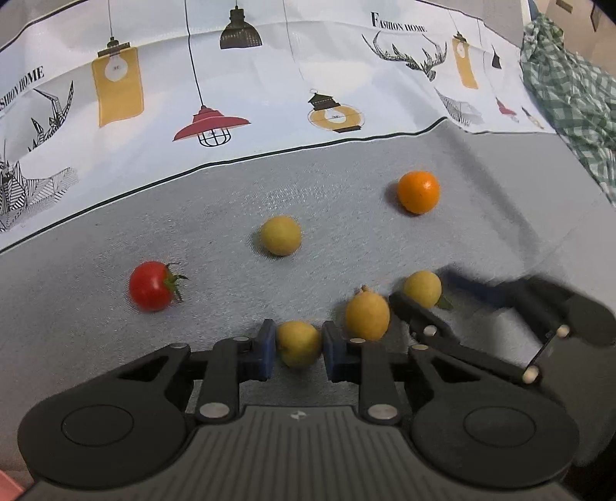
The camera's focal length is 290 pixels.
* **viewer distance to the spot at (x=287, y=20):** 300 mm
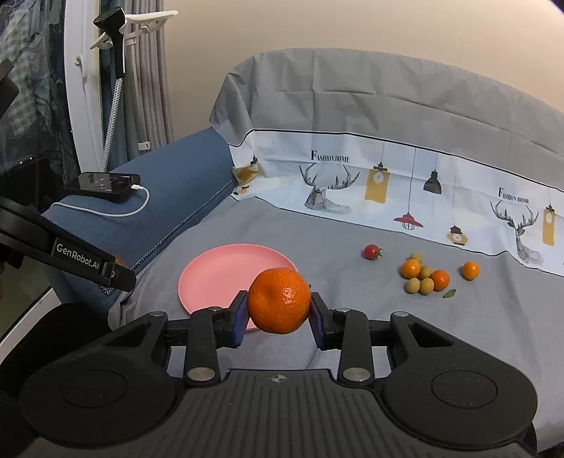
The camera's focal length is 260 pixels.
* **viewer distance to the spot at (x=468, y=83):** 533 mm
